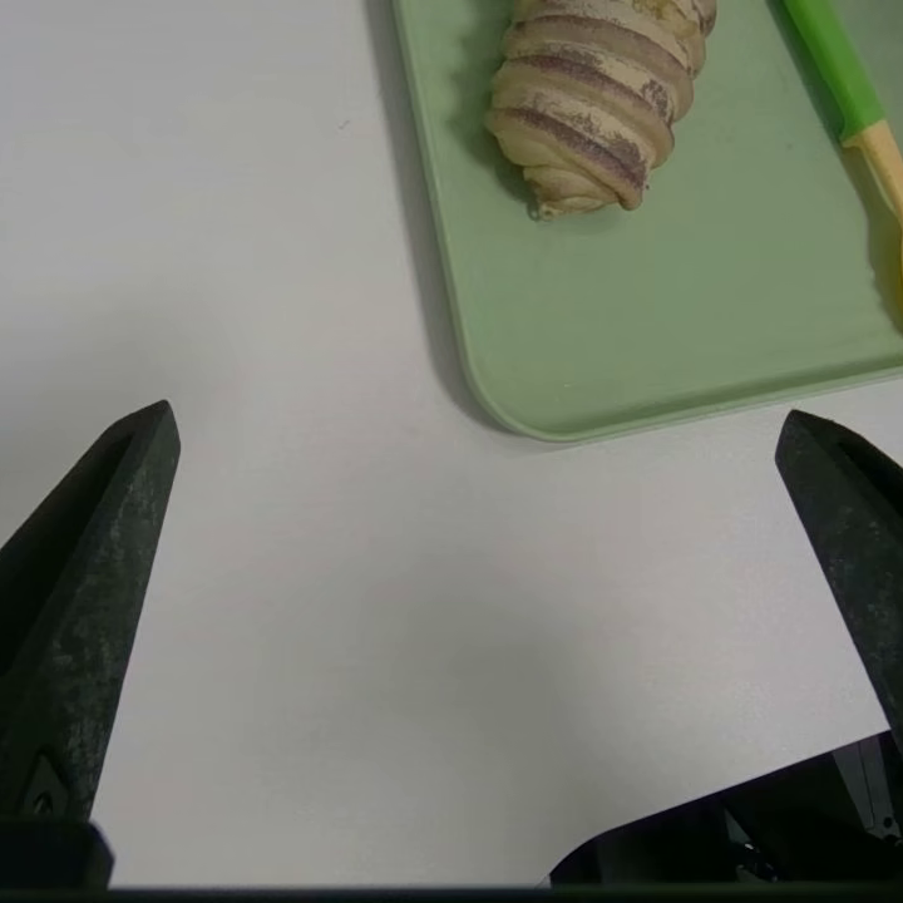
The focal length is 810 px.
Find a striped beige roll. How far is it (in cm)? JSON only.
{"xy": [595, 77], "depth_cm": 24.8}
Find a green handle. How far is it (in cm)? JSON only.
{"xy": [862, 102], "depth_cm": 31.2}
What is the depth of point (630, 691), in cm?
29.2
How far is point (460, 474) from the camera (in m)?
0.277
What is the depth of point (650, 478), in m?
0.298
